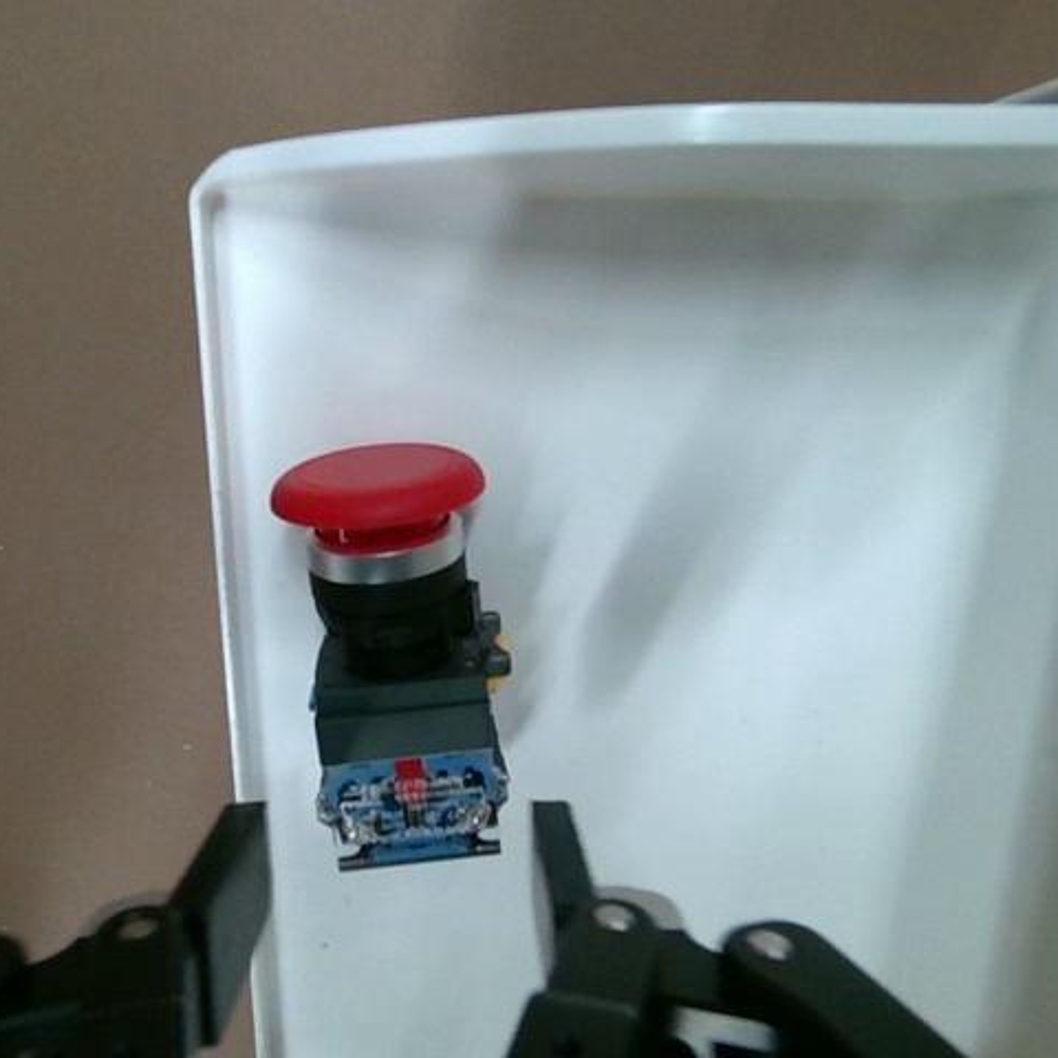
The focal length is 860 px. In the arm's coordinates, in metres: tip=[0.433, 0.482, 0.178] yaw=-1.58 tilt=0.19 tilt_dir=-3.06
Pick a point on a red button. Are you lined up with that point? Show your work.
Red button: at (384, 640)
Spot straight below the gripper: (397, 828)
Offset right in the picture ~ -0.002 m
Offset up in the picture ~ 0.033 m
Picture right, in the arm's axes = (cos(yaw), sin(yaw)) = (cos(-1.58), sin(-1.58)) = (-0.009, -1.000)
Picture up, in the arm's axes = (-sin(yaw), cos(yaw)) = (1.000, -0.009)
Move = offset right * picture right + offset up * picture up = -0.002 * (-0.009, -1.000) + 0.033 * (1.000, -0.009) = (0.033, 0.002) m
Goal = tip + move = (0.433, 0.482) + (0.033, 0.002) = (0.466, 0.484) m
Length of the move = sqrt(0.033**2 + 0.002**2) = 0.033 m
Lined up (within 0.02 m)? 0.033 >= 0.02, so no
